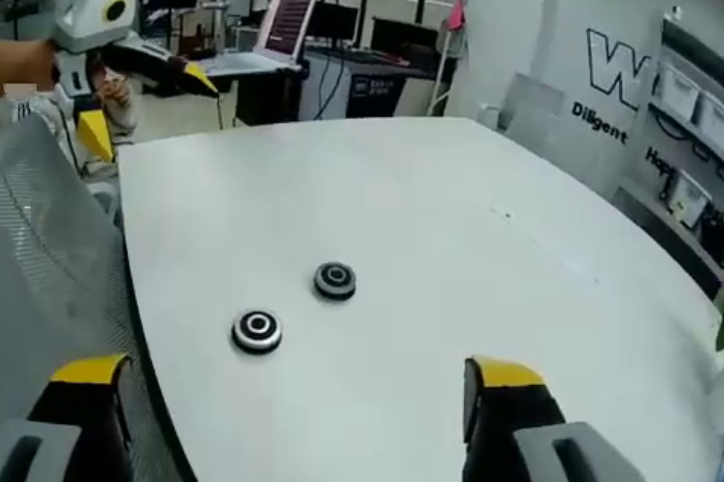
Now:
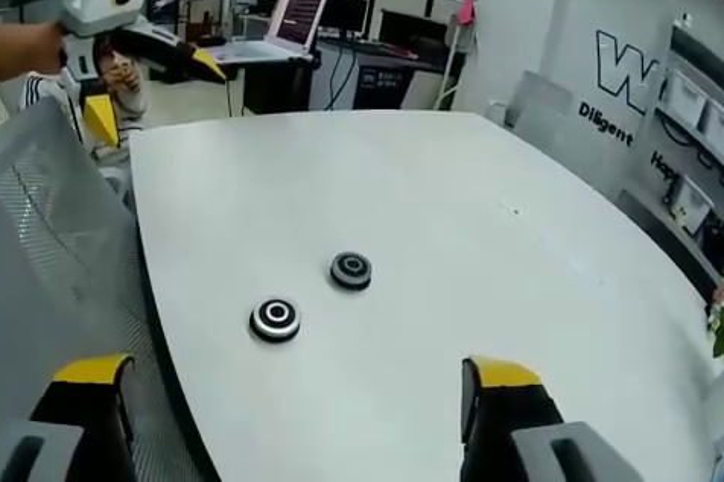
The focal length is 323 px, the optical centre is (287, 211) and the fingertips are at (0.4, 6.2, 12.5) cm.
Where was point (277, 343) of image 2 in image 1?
[259, 355]
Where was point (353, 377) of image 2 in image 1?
[337, 387]
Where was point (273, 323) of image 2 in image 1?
[254, 334]
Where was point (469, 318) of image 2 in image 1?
[459, 322]
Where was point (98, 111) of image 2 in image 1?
[92, 126]
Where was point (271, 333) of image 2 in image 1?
[252, 345]
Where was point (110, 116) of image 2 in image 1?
[104, 130]
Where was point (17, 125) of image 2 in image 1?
[7, 139]
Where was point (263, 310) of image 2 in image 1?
[244, 323]
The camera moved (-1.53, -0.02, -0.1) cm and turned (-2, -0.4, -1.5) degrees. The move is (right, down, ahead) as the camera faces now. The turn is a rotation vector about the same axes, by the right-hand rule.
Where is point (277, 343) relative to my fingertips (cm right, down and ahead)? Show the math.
In image 1: (259, 355)
Lens distortion: small
Without the rotation = (259, 355) rotated by (2, 0.4, 1.5) degrees = (258, 341)
Parallax in x = 258 − 277 = -19 px
Pixels from centre = 258 − 287 = -29 px
Depth = (focal length × move right − pixels from centre × move ahead) / parallax = (323 × (-1.53) − (-29) × (-0.1)) / (-19) = (-494.19 − 2.9) / (-19) = -497.09 / (-19) = 26.2 cm
Right of the camera ≈ -0.9 cm
Down from the camera ≈ 11.4 cm
Offset = (right, down, depth) − fingertips = (-0.9, 11.4, 26.2) − (0.4, 6.2, 12.5) = (-1.3, 5.2, 13.7) cm
Is that point where the fingertips would close? no
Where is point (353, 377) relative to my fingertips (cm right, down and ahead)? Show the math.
In image 1: (337, 387)
Lens distortion: too large to triangulate
Estimated depth ≈ 23.9 cm
Right of the camera ≈ 5.5 cm
Down from the camera ≈ 13.8 cm
Offset = (right, down, depth) − fingertips = (5.5, 13.8, 23.9) − (0.4, 6.2, 12.5) = (5.1, 7.6, 11.4) cm
Is that point where the fingertips would close? no
